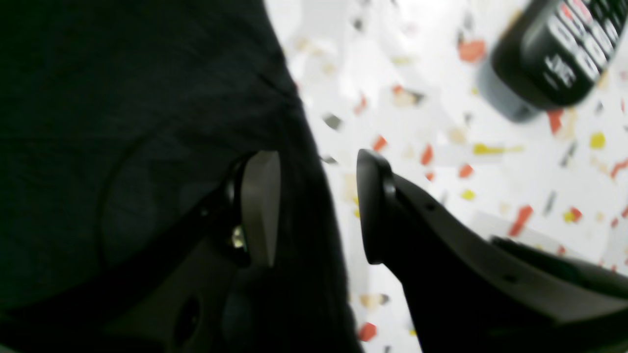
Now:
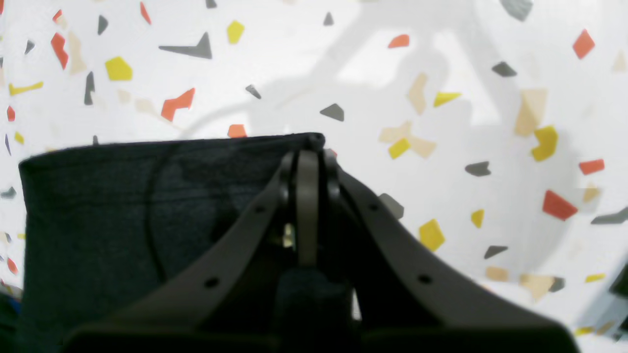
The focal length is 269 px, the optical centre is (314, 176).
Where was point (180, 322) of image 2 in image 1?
on the gripper
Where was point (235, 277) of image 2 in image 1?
on the gripper
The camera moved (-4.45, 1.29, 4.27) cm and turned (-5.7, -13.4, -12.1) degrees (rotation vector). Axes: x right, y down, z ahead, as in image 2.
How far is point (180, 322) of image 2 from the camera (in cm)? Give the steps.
In image 1: it moves with the camera, so can't triangulate
Depth ≈ 4.7 cm
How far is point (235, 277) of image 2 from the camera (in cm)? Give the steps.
In image 1: it moves with the camera, so can't triangulate
Depth ≈ 5.9 cm
